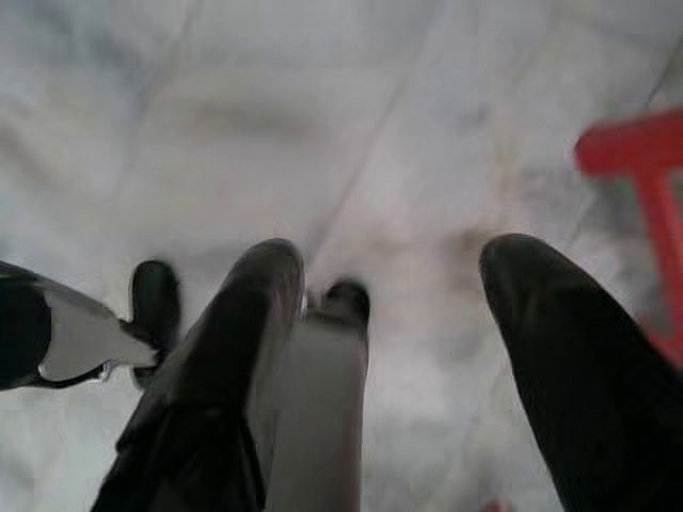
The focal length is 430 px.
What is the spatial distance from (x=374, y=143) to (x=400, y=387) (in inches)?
14.27

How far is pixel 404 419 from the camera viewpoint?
64.6 cm

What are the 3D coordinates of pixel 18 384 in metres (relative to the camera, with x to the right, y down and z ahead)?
(-0.264, 0.113, 0.351)

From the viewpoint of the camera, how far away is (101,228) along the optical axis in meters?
0.663

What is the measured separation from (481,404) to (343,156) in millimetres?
417

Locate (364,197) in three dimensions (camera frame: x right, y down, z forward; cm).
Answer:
(3.4, -7.3, 63.0)

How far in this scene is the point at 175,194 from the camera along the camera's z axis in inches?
25.54

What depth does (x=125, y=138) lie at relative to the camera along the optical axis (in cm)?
64.9

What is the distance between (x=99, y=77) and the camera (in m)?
0.645

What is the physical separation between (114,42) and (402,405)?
69.1cm

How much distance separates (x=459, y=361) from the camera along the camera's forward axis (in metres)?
0.631

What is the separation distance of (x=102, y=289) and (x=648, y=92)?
0.837 meters

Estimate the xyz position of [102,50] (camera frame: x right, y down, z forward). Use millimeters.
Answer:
(-355, -293, 642)

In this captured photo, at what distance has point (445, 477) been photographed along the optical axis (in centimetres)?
64.6

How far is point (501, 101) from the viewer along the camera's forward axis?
602 millimetres

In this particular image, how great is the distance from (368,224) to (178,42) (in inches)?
15.10

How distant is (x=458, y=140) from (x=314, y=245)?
0.839ft

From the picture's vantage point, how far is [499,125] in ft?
1.985
